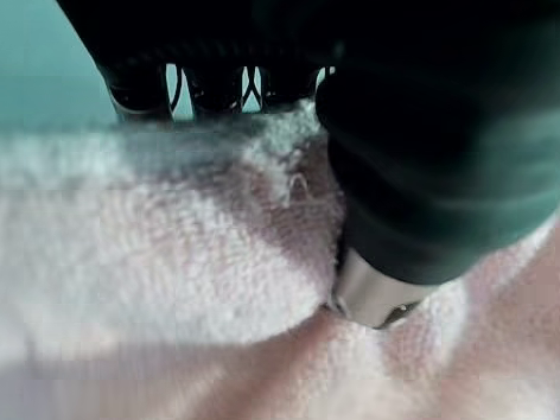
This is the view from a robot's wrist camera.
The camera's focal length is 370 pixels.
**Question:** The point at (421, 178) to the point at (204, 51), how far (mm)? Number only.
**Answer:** 52

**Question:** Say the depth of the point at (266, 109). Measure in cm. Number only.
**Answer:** 12.2

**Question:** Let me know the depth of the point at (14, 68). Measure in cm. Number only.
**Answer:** 19.3

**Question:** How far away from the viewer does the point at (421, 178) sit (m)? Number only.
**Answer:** 0.064

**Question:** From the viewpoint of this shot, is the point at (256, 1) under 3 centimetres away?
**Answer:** no

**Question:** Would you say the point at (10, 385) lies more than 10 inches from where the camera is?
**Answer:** no

